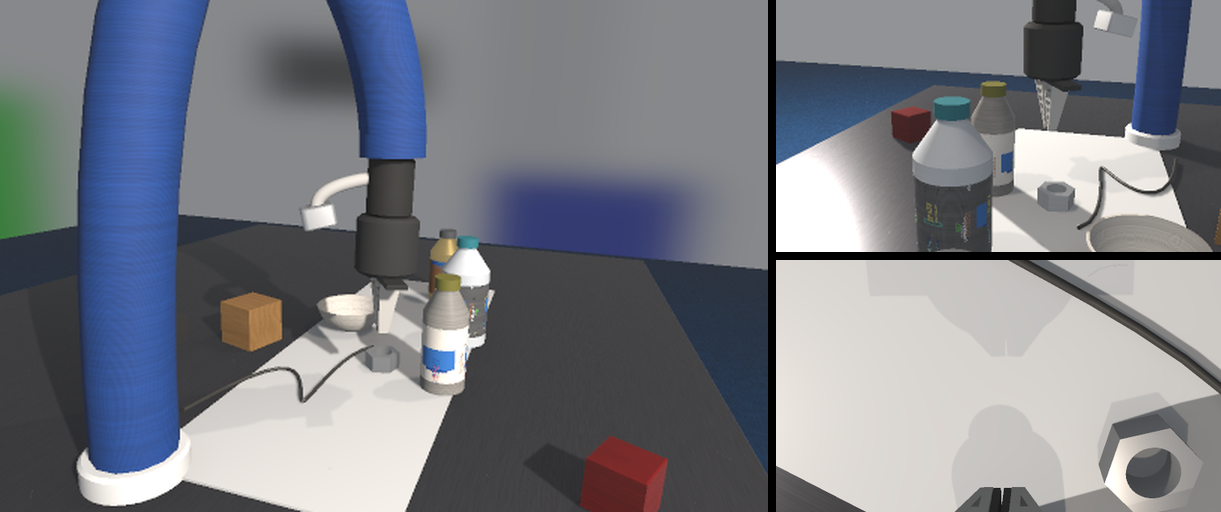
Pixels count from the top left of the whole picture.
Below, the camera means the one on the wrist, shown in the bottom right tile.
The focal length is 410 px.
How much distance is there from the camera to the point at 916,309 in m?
0.193

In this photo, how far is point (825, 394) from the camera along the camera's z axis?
209 mm

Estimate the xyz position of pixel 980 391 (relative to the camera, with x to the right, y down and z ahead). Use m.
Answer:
(-0.008, 0.002, 0.200)

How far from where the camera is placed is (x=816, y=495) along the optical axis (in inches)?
8.91

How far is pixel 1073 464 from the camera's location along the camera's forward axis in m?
0.205

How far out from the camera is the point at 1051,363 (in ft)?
0.634

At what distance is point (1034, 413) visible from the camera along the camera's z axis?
0.200m

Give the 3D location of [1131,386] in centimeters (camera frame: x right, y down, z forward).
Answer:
(6.4, 0.0, 19.2)

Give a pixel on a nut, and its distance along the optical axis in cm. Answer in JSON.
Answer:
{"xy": [1157, 484], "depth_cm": 19.2}

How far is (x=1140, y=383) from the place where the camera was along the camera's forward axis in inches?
7.52

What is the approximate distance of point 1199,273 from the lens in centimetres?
17.6
